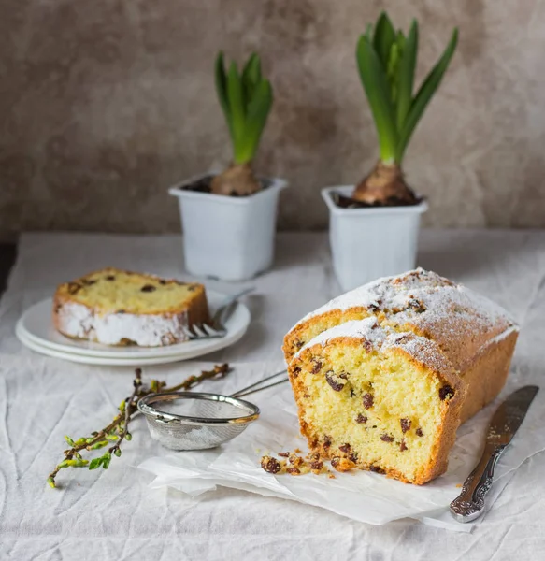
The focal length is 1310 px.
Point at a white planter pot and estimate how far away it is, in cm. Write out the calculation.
Pixel: (228, 231)
Endpoints: (183, 229), (274, 232)
Apparent span = sqrt((274 - 183)^2 + (232 - 229)^2) = 91 px
Physical span ≈ 8.5 cm
Distance = focal length * physical span / apparent span = 1310 * 8.5 / 91 = 122.4 cm
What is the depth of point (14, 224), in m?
1.383
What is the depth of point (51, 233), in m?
1.357
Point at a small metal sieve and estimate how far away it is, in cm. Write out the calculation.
Pixel: (202, 415)
Endpoints: (148, 426), (286, 380)
Apparent span = sqrt((286 - 148)^2 + (426 - 380)^2) = 145 px
Physical span ≈ 9.5 cm
Distance = focal length * physical span / apparent span = 1310 * 9.5 / 145 = 85.8 cm
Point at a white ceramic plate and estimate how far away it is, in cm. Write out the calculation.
Pixel: (85, 352)
Endpoints: (21, 340), (244, 333)
Apparent span = sqrt((244 - 21)^2 + (340 - 333)^2) = 223 px
Physical span ≈ 17.3 cm
Distance = focal length * physical span / apparent span = 1310 * 17.3 / 223 = 101.6 cm
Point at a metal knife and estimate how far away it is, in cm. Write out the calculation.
Pixel: (492, 453)
Endpoints: (459, 521), (525, 386)
Apparent span = sqrt((525 - 459)^2 + (521 - 386)^2) = 150 px
Physical span ≈ 9.8 cm
Distance = focal length * physical span / apparent span = 1310 * 9.8 / 150 = 85.6 cm
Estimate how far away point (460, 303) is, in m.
0.902
